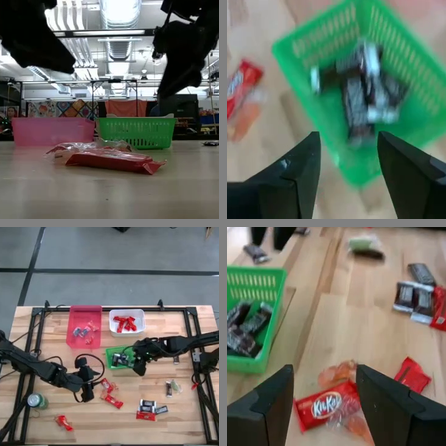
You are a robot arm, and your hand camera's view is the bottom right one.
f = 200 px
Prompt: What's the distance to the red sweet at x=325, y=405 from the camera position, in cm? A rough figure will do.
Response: 21 cm

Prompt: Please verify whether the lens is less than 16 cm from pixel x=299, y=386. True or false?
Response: false

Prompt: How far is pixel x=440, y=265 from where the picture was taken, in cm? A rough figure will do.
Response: 42 cm

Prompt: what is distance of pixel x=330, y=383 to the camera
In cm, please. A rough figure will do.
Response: 23 cm

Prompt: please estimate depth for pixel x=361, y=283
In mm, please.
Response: 359 mm

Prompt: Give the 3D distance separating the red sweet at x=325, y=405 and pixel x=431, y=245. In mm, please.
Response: 429 mm

